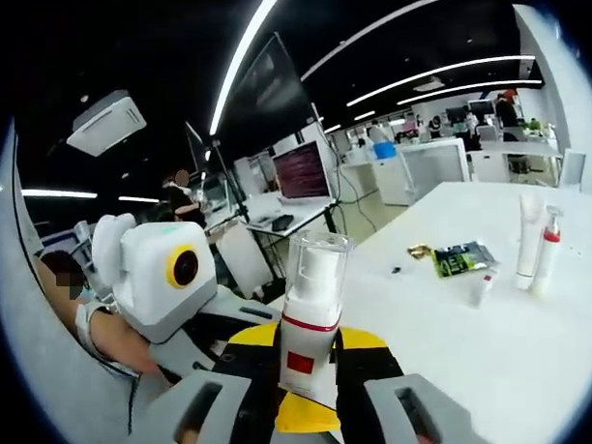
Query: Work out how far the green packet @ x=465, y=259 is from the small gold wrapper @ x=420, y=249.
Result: About 144 mm.
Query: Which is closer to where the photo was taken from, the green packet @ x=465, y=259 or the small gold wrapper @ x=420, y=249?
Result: The green packet.
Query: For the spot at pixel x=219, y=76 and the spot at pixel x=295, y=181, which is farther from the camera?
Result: The spot at pixel x=219, y=76.
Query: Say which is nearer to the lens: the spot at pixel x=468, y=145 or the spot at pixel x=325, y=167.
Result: The spot at pixel x=325, y=167.
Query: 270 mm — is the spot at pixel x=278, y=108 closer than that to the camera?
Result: No.
